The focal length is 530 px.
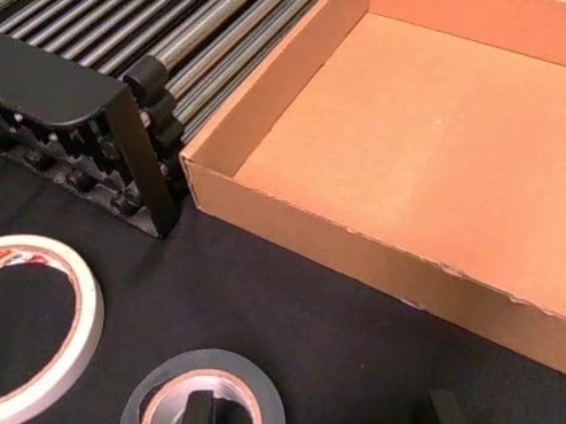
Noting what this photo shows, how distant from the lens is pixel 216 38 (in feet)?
0.851

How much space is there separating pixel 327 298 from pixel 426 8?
21.5cm

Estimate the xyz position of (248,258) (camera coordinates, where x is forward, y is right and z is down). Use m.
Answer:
(0.251, -0.016, 0.023)

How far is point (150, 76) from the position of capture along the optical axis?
218 millimetres

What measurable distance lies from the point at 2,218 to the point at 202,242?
0.363 feet

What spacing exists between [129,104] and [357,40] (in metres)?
0.195

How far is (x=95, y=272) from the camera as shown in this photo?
0.253m

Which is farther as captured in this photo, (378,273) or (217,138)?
(217,138)

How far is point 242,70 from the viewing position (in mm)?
278

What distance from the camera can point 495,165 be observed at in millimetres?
275

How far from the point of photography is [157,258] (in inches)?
10.05

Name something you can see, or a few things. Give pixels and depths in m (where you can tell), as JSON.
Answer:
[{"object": "shallow tan tray", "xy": [460, 142], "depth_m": 0.287}, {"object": "grey-silver tape roll", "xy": [221, 395]}]

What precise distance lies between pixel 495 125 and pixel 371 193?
86 millimetres

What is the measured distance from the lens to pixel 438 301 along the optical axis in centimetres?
21.5

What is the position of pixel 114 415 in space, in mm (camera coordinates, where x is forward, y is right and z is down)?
(208, -68, 82)

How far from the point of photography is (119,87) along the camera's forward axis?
0.198 m

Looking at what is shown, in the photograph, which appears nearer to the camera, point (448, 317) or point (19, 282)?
point (448, 317)

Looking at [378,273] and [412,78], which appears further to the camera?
[412,78]
